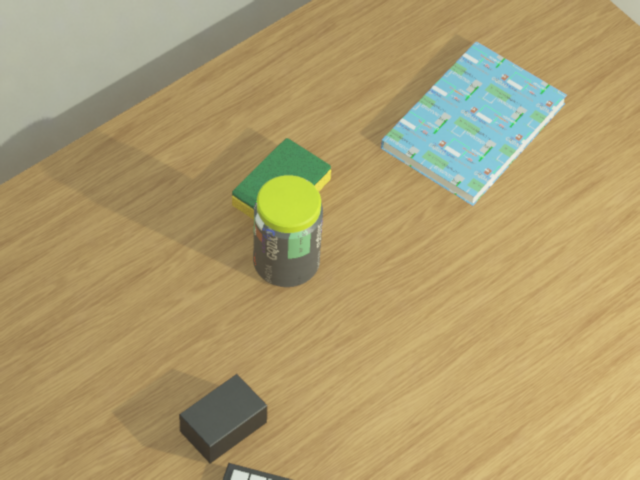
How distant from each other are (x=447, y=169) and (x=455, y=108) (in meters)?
0.092

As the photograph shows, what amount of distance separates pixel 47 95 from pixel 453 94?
486 millimetres

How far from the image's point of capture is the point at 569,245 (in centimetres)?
239.0

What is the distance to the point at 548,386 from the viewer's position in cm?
228.1

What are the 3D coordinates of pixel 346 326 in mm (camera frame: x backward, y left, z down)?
(-2316, -30, 97)

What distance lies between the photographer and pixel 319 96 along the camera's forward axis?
2.503 m

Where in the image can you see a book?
(473, 123)

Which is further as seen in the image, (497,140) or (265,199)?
(497,140)

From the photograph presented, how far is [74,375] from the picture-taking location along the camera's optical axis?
2.266 metres

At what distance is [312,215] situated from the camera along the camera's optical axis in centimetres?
225.2

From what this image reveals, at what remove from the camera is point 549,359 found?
230.1 cm

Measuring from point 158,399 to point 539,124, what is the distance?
1.900 feet

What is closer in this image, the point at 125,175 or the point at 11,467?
the point at 11,467

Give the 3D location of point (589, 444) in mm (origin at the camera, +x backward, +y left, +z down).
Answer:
(-2241, -292, 222)

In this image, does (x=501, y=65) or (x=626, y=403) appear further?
(x=501, y=65)

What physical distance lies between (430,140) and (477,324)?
0.251 meters

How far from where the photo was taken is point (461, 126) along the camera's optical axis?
2.462 meters

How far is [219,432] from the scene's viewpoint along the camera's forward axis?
2.188 meters

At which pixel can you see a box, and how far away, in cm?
[223, 418], 219.7 cm
